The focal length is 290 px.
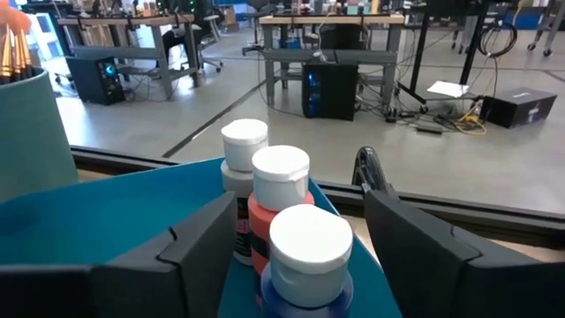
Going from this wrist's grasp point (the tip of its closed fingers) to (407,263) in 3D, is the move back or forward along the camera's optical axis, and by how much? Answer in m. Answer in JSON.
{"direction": "back", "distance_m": 0.029}

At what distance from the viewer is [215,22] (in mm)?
4204

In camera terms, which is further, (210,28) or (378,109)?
(210,28)

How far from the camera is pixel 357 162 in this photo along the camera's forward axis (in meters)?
0.282

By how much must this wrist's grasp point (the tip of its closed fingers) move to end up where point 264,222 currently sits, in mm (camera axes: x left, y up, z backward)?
(18, -12, -25)

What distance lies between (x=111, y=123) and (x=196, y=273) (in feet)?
9.871

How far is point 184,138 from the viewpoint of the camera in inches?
91.69

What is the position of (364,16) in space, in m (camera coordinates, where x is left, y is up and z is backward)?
(-0.691, 1.161, -2.365)

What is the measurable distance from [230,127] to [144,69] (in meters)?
3.510

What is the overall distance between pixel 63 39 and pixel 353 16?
3.339 m

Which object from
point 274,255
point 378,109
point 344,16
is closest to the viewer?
point 274,255

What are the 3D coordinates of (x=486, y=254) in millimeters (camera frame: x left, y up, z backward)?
(-45, -21, -61)

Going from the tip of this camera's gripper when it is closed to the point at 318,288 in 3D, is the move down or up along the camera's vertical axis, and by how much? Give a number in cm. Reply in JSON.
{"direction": "down", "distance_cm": 2.2}

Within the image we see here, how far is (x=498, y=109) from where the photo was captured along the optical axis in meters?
2.365

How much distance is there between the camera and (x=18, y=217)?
0.170 m

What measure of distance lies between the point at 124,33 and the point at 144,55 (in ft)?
1.625

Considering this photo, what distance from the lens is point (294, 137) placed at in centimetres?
229.5

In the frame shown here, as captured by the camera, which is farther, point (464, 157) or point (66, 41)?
point (66, 41)

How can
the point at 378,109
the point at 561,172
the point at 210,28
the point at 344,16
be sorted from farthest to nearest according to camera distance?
the point at 210,28 > the point at 378,109 > the point at 344,16 > the point at 561,172

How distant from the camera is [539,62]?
3881mm

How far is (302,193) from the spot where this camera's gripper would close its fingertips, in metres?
0.025

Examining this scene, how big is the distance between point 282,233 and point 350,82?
2.450 m

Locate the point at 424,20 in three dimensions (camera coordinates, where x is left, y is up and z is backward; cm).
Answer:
(-127.5, 120.6, -252.9)

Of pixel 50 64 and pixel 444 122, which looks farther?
pixel 50 64

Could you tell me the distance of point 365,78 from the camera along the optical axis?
104.30 inches

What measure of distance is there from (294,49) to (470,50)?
1.637 metres

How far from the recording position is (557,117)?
8.013 feet
